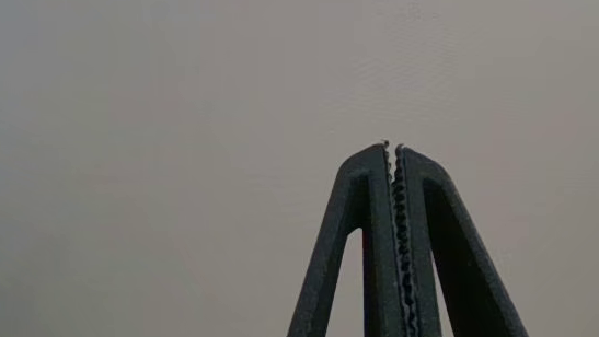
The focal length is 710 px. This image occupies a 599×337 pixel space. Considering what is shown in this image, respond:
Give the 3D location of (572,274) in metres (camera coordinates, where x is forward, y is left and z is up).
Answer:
(0.565, -0.224, -0.087)

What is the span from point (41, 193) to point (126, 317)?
14.6cm

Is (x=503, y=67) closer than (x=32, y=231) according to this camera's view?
Yes

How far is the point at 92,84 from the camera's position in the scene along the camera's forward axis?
51.4 centimetres

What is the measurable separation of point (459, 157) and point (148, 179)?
23.9cm

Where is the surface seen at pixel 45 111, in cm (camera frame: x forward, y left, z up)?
(53.0, 18.8, 4.2)

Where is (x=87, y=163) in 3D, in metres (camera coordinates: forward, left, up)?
(0.553, 0.164, 0.003)

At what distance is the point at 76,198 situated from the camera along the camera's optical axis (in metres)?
0.573

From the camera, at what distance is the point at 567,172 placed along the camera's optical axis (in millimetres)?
513

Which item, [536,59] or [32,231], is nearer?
[536,59]

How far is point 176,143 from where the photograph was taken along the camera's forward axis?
0.533 meters

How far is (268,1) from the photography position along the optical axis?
1.526ft

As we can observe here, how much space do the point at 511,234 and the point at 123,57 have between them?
0.322 m

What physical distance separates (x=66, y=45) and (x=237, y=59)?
0.393 ft

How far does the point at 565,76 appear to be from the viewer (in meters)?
0.472

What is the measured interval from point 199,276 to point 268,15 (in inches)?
9.63

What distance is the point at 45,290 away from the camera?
2.084 feet

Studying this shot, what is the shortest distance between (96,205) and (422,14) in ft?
0.978

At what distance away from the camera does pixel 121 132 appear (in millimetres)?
534

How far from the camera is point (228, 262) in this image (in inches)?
23.41
